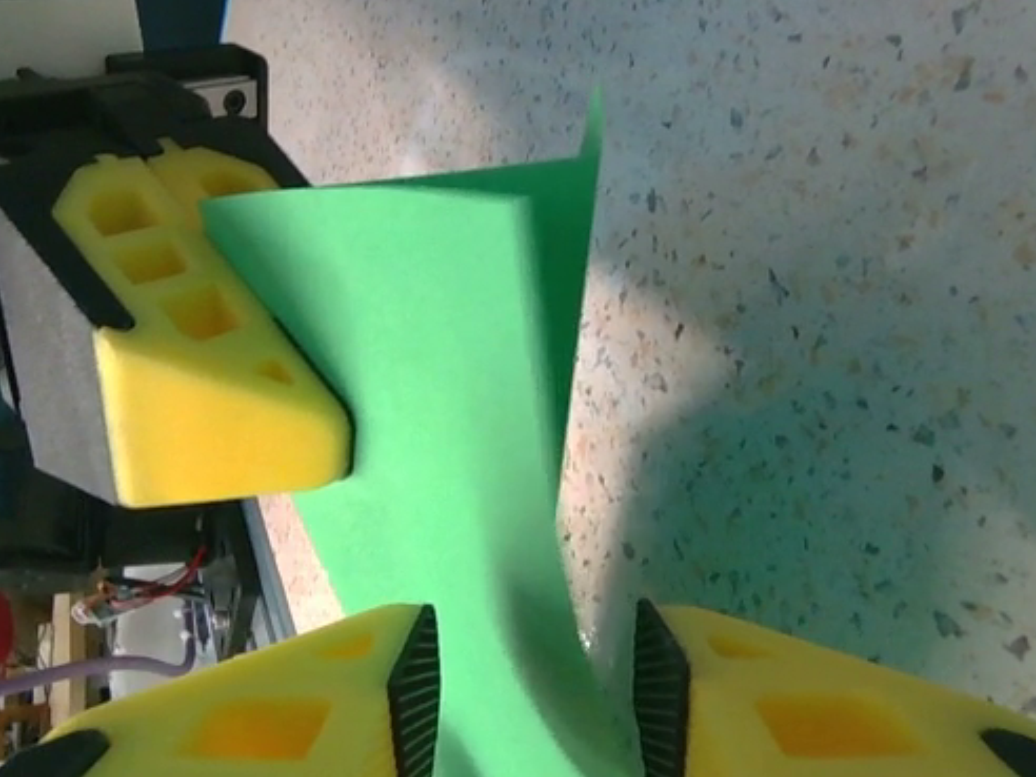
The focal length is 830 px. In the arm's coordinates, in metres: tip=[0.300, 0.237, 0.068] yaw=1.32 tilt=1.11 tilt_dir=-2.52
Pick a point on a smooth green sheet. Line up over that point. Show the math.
Smooth green sheet: at (449, 394)
Where the gripper would land: (873, 595)
Offset right in the image: about -0.017 m
Offset up in the image: about 0.030 m
Image right, in the arm's axes = (cos(yaw), sin(yaw)) = (cos(1.32), sin(1.32)) = (0.248, 0.969)
Image up, in the arm's axes = (-sin(yaw), cos(yaw)) = (-0.969, 0.248)
Move = offset right * image right + offset up * image up = -0.017 * (0.248, 0.969) + 0.030 * (-0.969, 0.248) = (-0.033, -0.009) m
New position = tip + move = (0.300, 0.237) + (-0.033, -0.009) = (0.267, 0.228) m
Length of the move = sqrt((-0.033)^2 + (-0.009)^2) = 0.034 m
Lined up before moving (within 0.02 m)? 0.034 >= 0.02, so no
